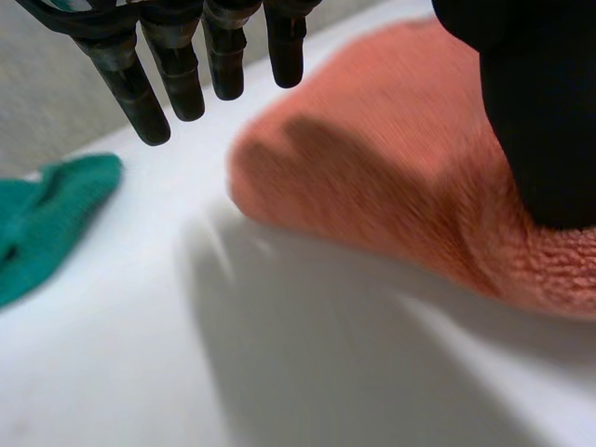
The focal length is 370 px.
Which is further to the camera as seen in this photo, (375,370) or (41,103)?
(41,103)

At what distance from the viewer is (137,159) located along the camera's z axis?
1.303ft

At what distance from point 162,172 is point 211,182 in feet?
0.251

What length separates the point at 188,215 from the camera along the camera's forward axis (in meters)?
0.272

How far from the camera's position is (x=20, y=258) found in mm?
255

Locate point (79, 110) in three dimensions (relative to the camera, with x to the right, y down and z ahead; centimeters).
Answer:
(-37.1, -19.7, 61.4)

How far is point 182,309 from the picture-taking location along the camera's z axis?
19.6cm

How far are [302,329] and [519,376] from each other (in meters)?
0.090

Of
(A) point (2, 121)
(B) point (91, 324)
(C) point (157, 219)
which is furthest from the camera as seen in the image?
(A) point (2, 121)

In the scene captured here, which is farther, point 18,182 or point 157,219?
point 18,182

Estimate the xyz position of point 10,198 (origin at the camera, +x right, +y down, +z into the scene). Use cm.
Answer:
(-25.8, -2.5, 32.4)

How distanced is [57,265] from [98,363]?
0.112 m

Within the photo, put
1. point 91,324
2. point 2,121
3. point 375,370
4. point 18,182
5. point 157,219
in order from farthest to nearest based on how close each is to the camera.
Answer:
point 2,121
point 18,182
point 157,219
point 91,324
point 375,370

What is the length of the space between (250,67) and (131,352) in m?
0.605

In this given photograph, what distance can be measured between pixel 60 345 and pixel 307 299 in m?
0.135

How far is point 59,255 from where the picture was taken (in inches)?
10.24

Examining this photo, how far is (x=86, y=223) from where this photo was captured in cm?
30.0

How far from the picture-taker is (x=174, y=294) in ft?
0.679

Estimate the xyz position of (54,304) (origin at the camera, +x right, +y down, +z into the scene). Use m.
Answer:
(-0.151, 0.048, 0.224)

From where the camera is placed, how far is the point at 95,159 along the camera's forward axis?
1.280 ft

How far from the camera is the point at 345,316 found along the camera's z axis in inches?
6.83

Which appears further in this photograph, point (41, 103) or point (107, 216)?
point (41, 103)

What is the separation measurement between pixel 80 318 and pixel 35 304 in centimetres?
4.7
